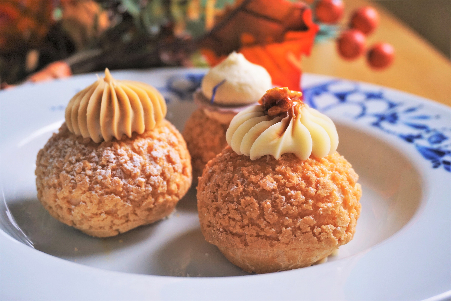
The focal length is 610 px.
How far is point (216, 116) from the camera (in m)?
0.25
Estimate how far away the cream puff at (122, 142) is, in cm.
23.7
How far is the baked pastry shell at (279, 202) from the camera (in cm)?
21.8
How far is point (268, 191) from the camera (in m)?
0.18
